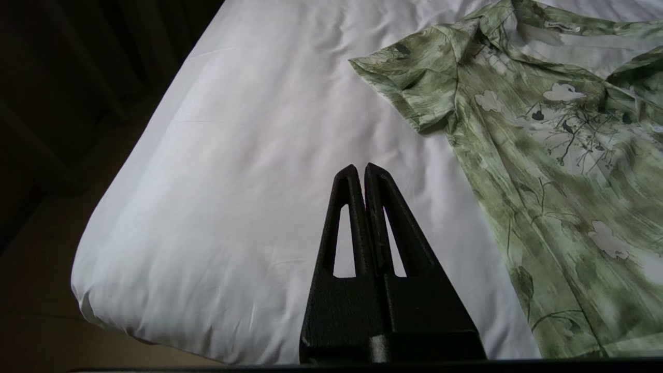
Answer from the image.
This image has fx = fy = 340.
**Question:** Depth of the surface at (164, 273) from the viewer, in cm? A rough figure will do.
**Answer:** 28

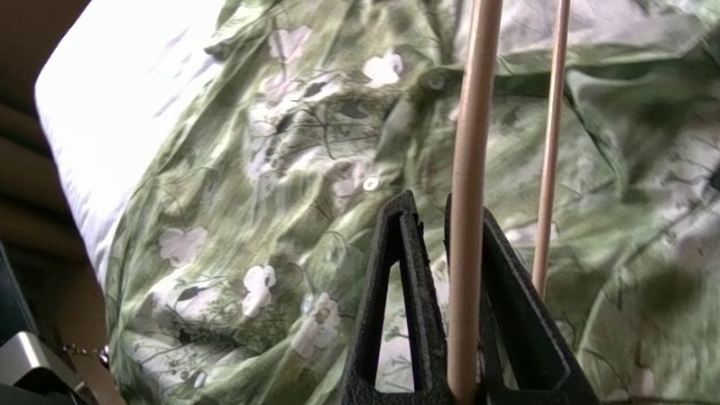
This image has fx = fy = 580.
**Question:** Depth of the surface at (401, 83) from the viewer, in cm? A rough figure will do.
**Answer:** 48

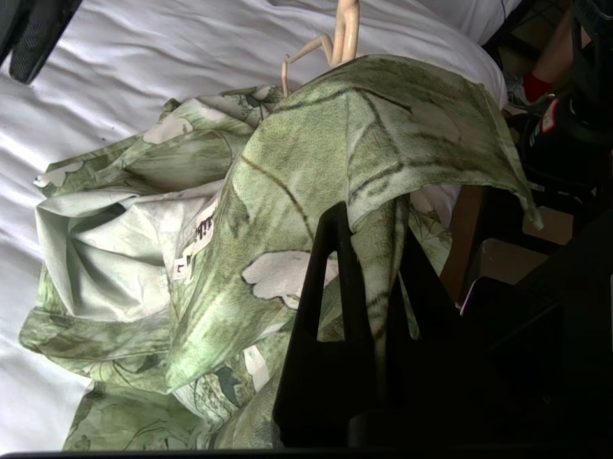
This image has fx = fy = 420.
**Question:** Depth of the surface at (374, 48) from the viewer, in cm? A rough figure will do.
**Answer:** 54

